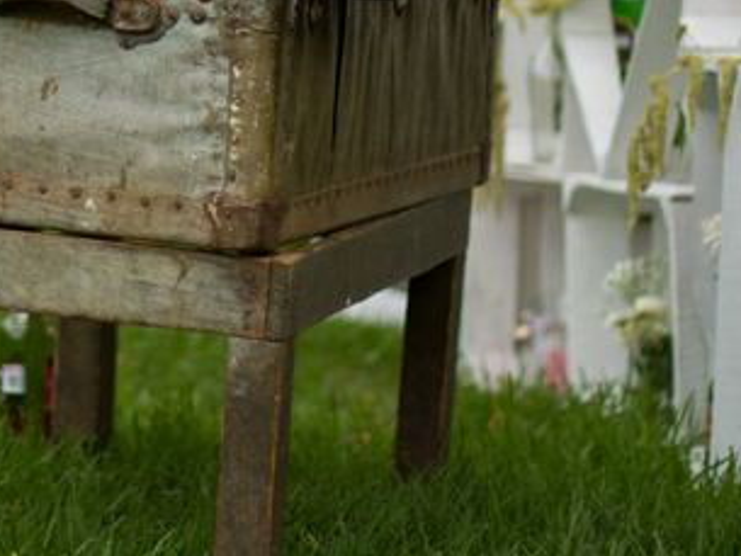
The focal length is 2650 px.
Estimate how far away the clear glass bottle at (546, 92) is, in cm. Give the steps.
Endpoints: (546, 22), (545, 162)
Actual span ≈ 29.3 cm
Span in the image = √((546 - 545)² + (162 - 22)²) = 140 px
Distance = focal length × actual span / span in the image = 2650 × 29.3 / 140 = 554.6 cm
